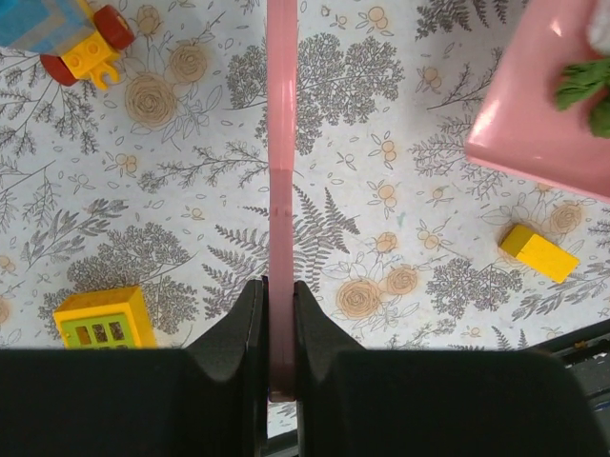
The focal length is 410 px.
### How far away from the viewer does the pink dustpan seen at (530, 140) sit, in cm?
approx. 26.7 centimeters

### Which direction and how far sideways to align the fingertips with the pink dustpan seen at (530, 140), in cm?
16.2 centimeters to the right

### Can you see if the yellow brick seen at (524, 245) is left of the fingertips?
no

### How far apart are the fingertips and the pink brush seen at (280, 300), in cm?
approx. 2.8 centimeters

